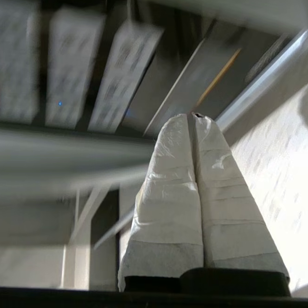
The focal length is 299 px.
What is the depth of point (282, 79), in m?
0.164
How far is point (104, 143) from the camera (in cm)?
16.5
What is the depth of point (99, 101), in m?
0.135
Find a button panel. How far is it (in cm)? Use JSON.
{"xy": [71, 66], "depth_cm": 11.4}
